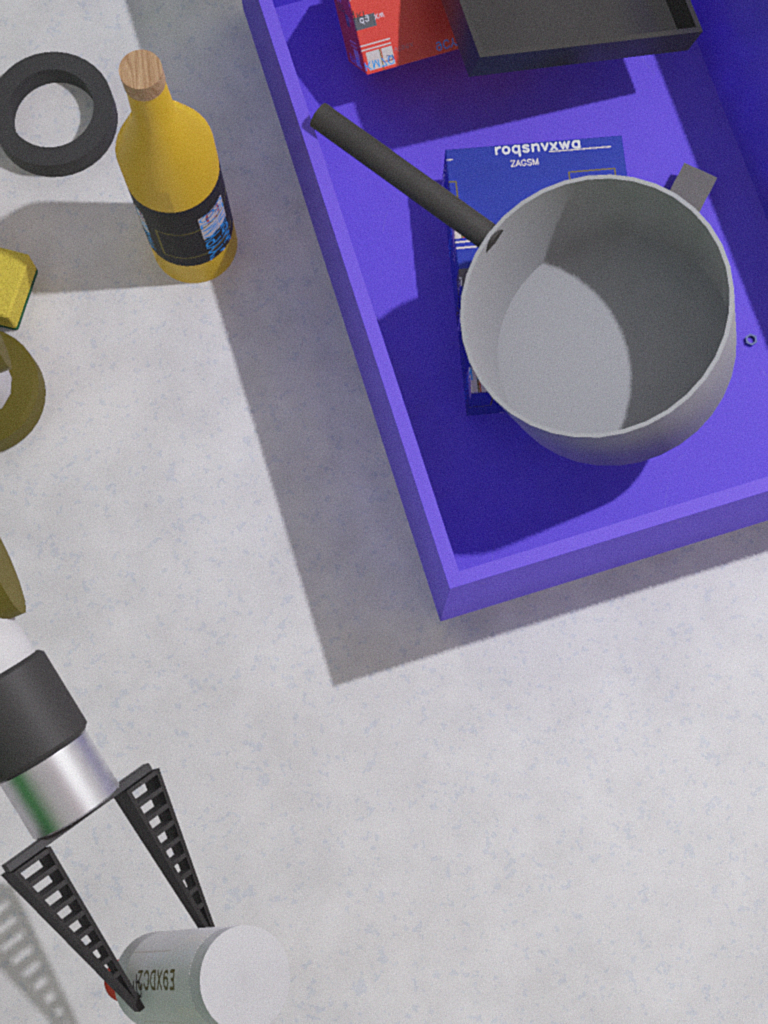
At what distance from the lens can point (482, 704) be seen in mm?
1195

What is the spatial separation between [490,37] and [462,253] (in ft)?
0.57

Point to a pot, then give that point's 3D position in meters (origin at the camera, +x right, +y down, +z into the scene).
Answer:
(585, 306), at (0.164, -0.167, 1.167)

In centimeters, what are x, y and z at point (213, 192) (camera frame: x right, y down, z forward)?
(-13.5, -25.3, 113.7)

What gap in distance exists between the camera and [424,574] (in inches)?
47.97

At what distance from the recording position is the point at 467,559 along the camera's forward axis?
1.22 m

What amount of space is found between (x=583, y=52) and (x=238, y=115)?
0.33 meters

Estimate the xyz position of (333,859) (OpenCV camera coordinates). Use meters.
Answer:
(-0.041, 0.282, 1.167)

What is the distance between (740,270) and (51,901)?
79.7 cm

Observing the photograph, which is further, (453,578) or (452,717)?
(452,717)

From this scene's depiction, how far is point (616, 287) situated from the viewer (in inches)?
45.78

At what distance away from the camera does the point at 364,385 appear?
4.108 ft

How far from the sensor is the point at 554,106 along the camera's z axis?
1.31m

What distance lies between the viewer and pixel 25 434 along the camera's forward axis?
1.23 metres

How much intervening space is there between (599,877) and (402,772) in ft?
0.59

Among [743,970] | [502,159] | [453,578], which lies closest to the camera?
[453,578]

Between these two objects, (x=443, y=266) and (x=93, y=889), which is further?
(x=443, y=266)

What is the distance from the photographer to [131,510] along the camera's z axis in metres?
1.23
